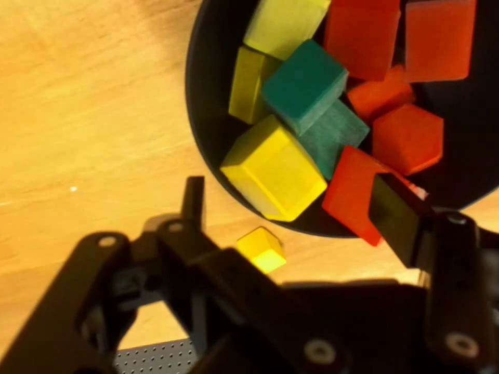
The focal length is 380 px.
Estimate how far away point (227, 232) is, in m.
0.29
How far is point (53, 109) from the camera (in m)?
0.24
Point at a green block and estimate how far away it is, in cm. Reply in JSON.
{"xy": [304, 83], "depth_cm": 18.5}
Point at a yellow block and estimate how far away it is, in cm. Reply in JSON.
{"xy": [280, 174], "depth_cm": 18.9}
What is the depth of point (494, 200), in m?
0.26
